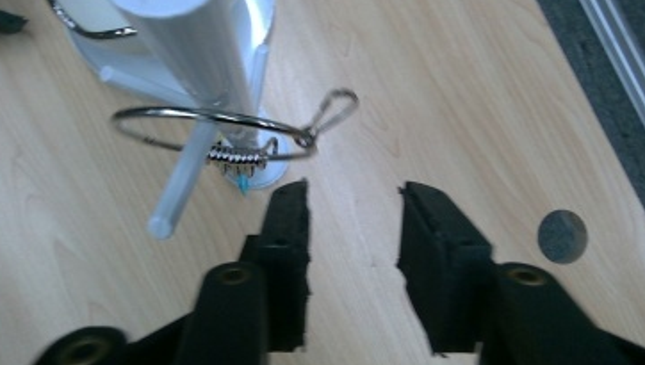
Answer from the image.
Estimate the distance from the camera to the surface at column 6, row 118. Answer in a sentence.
The surface at column 6, row 118 sits about 11.9 inches away.

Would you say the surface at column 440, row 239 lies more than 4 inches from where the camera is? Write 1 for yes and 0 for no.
0

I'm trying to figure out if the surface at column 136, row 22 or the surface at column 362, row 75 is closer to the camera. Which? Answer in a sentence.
The surface at column 136, row 22 is closest.

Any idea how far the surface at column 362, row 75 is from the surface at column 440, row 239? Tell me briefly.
Roughly 11.1 inches in a straight line.

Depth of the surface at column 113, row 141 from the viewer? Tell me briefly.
12.2 inches.

